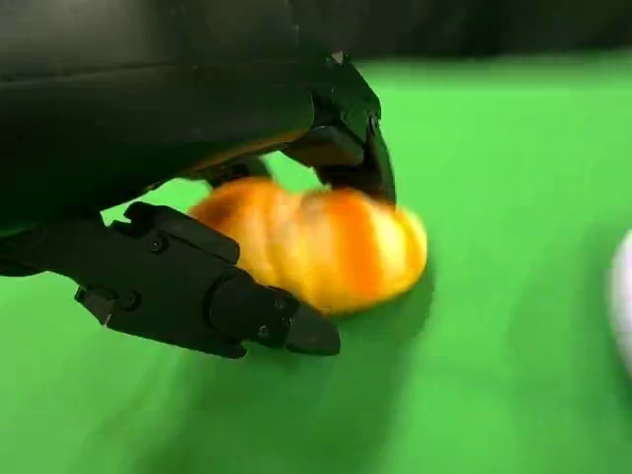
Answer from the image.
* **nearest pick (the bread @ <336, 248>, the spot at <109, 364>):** bread @ <336, 248>
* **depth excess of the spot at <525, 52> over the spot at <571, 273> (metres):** 0.484
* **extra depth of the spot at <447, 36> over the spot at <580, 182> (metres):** 0.438
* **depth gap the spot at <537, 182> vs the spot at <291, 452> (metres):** 0.105
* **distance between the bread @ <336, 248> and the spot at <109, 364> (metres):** 0.117
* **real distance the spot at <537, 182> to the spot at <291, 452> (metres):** 0.202
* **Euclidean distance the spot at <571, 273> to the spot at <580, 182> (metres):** 0.084
